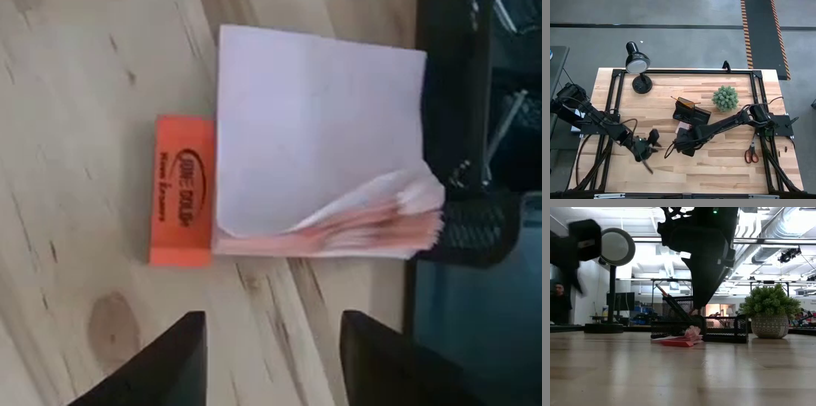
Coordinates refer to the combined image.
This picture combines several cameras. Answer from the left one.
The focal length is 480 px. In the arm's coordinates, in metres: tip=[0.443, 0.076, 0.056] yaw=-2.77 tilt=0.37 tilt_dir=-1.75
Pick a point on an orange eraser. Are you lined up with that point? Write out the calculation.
Orange eraser: at (182, 189)
Going straight down, the gripper lands at: (235, 295)
Gap right in the image ≈ -0.018 m
Gap up in the image ≈ 0.035 m
Image right, in the arm's axes = (cos(yaw), sin(yaw)) = (cos(-2.77), sin(-2.77)) = (-0.932, -0.363)
Image up, in the arm's axes = (-sin(yaw), cos(yaw)) = (0.363, -0.932)
Move = gap right * image right + gap up * image up = -0.018 * (-0.932, -0.363) + 0.035 * (0.363, -0.932) = (0.029, -0.026) m
Target = tip + move = (0.443, 0.076) + (0.029, -0.026) = (0.472, 0.050) m
Length of the move = sqrt(0.029^2 + (-0.026)^2) = 0.039 m
Lined up (within 0.02 m)? 0.039 >= 0.02, so no
